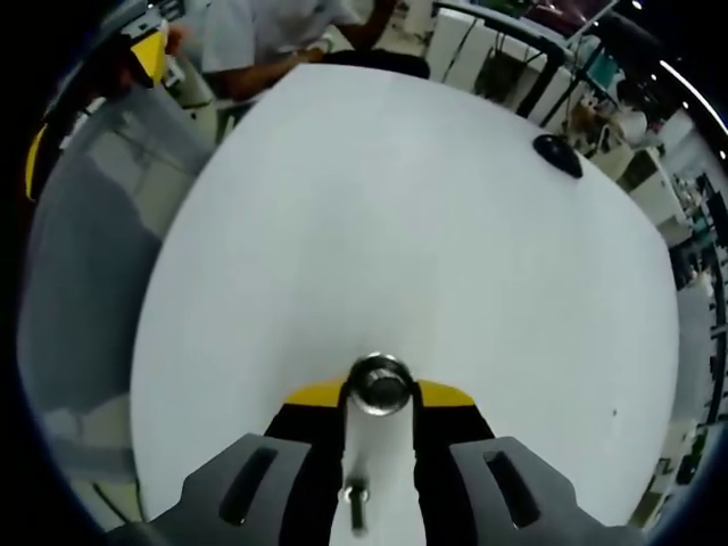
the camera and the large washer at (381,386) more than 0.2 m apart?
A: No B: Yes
A
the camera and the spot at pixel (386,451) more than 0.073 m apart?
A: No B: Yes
B
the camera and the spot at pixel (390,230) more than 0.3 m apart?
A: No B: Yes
A
